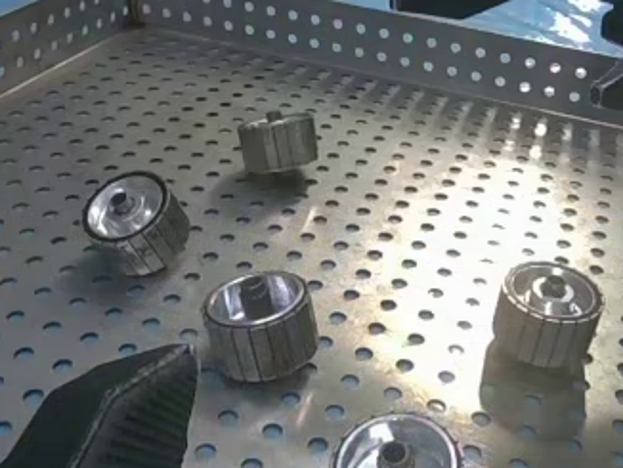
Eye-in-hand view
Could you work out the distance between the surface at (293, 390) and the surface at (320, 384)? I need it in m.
0.009 m
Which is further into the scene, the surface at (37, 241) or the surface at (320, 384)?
the surface at (37, 241)
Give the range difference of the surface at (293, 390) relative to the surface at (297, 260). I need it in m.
-0.063 m
